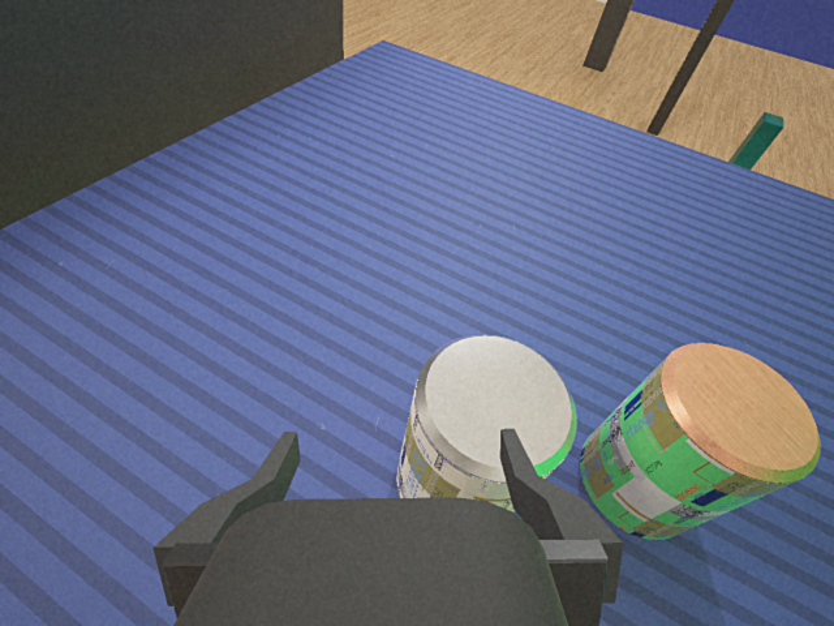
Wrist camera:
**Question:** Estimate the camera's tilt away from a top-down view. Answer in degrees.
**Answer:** 40

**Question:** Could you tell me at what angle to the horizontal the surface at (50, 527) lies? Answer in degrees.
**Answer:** 0

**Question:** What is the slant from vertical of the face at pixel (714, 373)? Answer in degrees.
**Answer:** 90

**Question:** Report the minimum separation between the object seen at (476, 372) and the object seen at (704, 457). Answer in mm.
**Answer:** 46

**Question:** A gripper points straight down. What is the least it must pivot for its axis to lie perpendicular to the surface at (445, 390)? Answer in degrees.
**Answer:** 0

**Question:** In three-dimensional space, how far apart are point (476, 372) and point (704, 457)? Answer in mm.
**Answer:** 108

